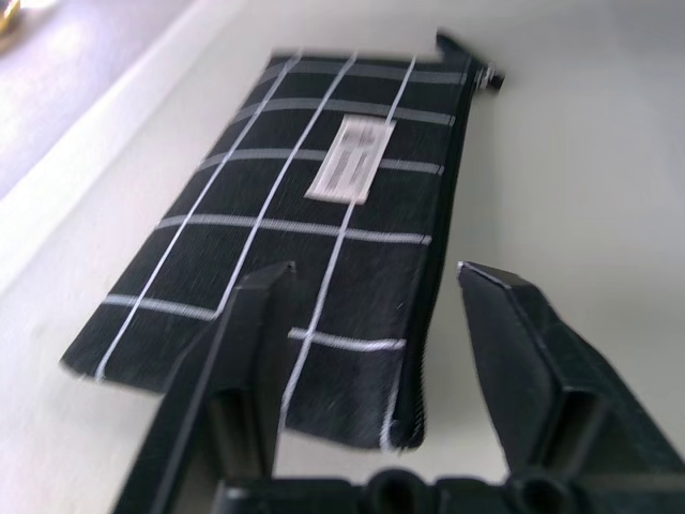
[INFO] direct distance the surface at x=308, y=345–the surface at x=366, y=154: 10cm
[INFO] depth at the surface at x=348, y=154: 20cm
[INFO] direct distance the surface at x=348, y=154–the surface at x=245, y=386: 15cm
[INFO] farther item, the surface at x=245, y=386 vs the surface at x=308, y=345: the surface at x=308, y=345
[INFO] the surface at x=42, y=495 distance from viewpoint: 14cm
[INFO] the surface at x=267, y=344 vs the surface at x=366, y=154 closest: the surface at x=267, y=344
